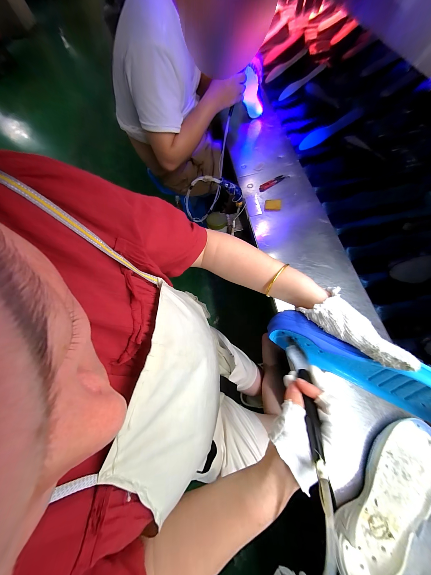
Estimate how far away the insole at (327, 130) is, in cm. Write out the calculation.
Opposite edges: (298, 148), (363, 110)
Physical size across the line of sight ≈ 31.0 cm
Size in the image = √((363 − 298)² + (148 − 110)²) = 75 px
Focal length ≈ 190 px
Distance = focal length × physical size / size in the image = 190 × 31.0 / 75 = 78.5 cm
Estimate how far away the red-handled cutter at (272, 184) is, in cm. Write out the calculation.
Opposite edges: (259, 191), (288, 175)
Physical size across the line of sight ≈ 11.8 cm
Size in the image = √((288 − 259)² + (191 − 175)²) = 33 px
Distance = focal length × physical size / size in the image = 190 × 11.8 / 33 = 67.9 cm
